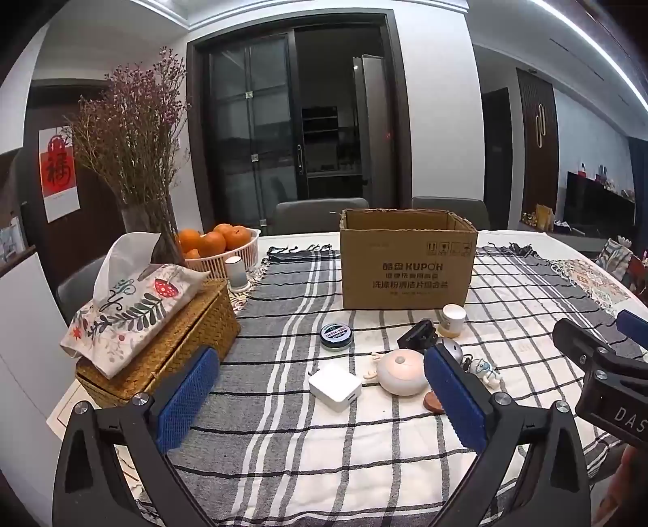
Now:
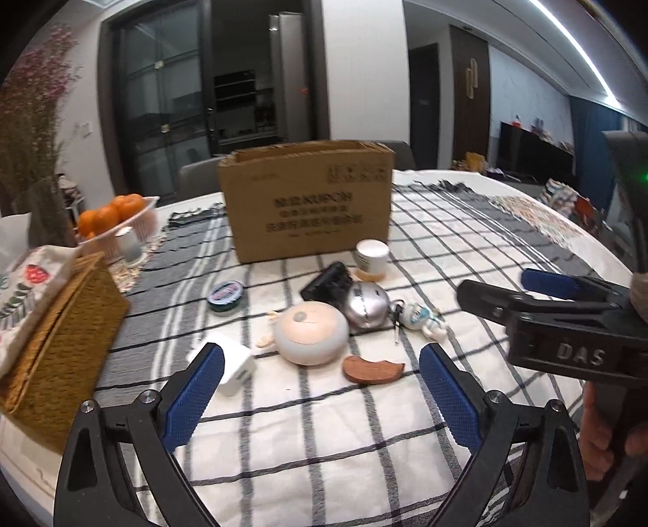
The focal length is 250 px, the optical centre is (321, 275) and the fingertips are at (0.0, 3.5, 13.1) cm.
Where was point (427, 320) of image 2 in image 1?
[487, 372]
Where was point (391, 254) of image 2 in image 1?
[466, 316]
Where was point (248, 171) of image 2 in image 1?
[365, 238]
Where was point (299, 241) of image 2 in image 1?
[396, 298]
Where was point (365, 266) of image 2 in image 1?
[447, 325]
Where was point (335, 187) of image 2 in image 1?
[431, 258]
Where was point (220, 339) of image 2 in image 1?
[335, 369]
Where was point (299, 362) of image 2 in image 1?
[394, 392]
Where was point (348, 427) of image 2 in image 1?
[423, 440]
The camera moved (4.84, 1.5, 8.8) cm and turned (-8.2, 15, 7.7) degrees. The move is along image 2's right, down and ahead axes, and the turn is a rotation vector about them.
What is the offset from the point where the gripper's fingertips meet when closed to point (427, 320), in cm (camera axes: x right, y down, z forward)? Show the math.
Match in image 1: (487, 372)
Lens distortion: too large to triangulate
Estimated depth ~ 22.8 cm
Right of the camera ~ 10.5 cm
Down from the camera ~ 4.5 cm
From the fingertips = (right, down, depth) - fingertips = (10.5, 4.5, 22.8) - (0.0, 3.5, 13.1) = (10.5, 1.0, 9.7) cm
Is that point where the fingertips would close? no
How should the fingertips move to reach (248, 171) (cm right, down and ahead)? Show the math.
Match in image 1: (365, 238)
Lens distortion: too large to triangulate
Estimated depth ~ 27.8 cm
Right of the camera ~ -9.0 cm
Down from the camera ~ -12.8 cm
From the fingertips = (right, down, depth) - fingertips = (-9.0, -12.8, 27.8) - (0.0, 3.5, 13.1) = (-9.0, -16.3, 14.7) cm
Is that point where the fingertips would close? no
